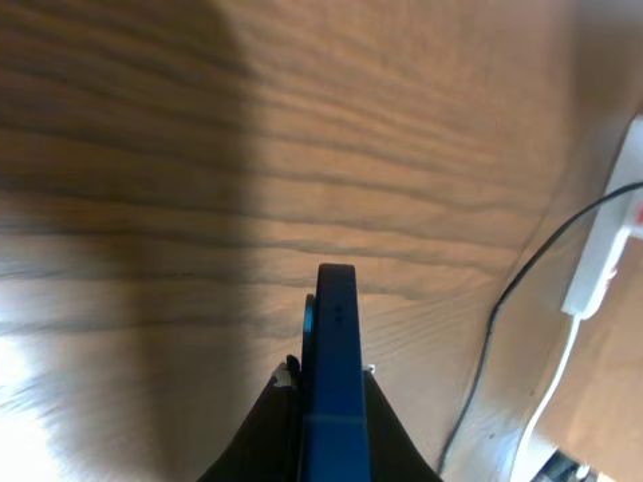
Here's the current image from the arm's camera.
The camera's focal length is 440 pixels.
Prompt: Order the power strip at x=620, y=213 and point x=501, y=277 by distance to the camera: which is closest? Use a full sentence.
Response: When the power strip at x=620, y=213 and point x=501, y=277 are compared by distance to the camera, the closer is point x=501, y=277.

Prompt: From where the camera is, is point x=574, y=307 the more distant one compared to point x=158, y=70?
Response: yes

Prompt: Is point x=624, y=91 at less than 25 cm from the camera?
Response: no

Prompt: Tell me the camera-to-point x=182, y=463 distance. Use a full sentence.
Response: Relative to the camera, point x=182, y=463 sits at a depth of 15.3 cm.

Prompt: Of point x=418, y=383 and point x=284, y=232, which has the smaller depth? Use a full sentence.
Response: When point x=418, y=383 and point x=284, y=232 are compared by distance to the camera, the closer is point x=284, y=232.

